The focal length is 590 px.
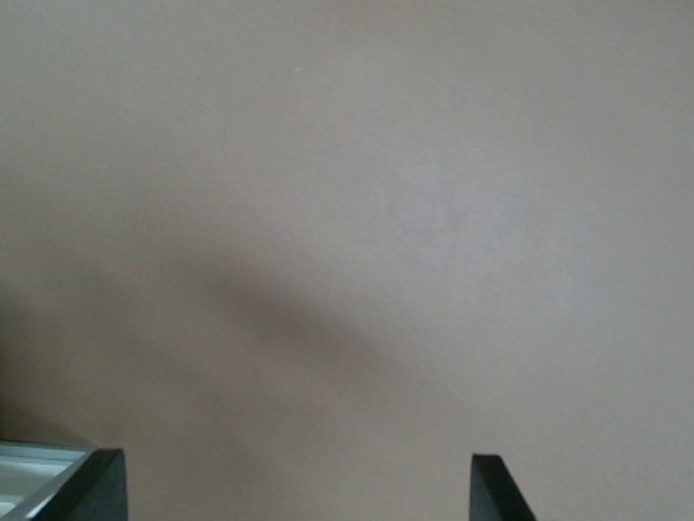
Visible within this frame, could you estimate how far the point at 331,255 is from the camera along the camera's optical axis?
1.437 feet

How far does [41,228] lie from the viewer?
0.445 metres

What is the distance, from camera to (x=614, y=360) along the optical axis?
0.436m

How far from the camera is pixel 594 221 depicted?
430 millimetres

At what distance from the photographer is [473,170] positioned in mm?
431

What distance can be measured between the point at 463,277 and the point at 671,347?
0.162 meters

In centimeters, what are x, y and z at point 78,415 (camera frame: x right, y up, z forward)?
(-20.8, -12.0, 45.1)

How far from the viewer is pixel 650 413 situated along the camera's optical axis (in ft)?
1.433

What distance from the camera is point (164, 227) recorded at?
44.1 cm

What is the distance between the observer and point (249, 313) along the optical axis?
44.2 centimetres

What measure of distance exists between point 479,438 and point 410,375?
7.0 centimetres

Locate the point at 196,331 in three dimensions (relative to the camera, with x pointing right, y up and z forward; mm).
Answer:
(-114, -54, 445)

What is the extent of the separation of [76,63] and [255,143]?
150mm

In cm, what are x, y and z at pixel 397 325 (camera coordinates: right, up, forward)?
(3.7, -4.9, 43.9)

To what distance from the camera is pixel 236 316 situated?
44.3cm

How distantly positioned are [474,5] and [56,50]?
12.35 inches

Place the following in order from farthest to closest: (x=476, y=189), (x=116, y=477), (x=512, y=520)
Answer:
(x=476, y=189)
(x=116, y=477)
(x=512, y=520)

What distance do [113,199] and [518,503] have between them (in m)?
0.395

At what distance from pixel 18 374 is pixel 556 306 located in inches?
16.25

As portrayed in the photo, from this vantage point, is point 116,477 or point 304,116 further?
point 304,116

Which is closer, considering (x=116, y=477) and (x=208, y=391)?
(x=116, y=477)

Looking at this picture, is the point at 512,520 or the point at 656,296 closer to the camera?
the point at 512,520

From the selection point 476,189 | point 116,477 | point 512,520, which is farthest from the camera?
point 476,189
